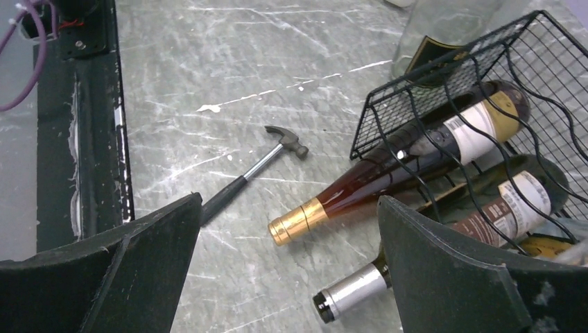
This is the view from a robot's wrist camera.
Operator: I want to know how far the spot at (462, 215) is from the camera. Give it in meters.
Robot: 0.294 m
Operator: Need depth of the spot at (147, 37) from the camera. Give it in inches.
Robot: 18.8 in
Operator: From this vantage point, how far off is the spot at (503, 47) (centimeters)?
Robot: 32.7 cm
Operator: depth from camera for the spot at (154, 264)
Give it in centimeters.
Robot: 10.3 cm
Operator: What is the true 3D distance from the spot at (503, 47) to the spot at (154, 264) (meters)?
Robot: 0.390 m
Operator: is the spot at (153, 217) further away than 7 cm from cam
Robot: Yes
